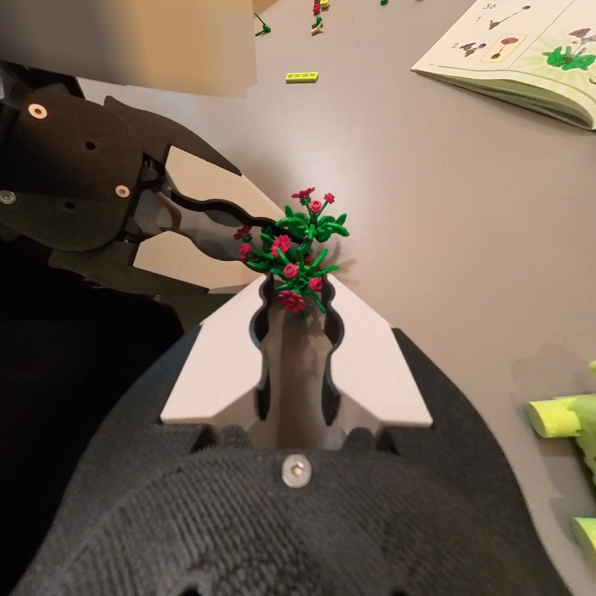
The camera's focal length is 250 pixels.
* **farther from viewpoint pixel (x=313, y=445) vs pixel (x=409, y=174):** pixel (x=409, y=174)
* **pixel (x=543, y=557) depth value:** 0.04 m
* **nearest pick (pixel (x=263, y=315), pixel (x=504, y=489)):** pixel (x=504, y=489)
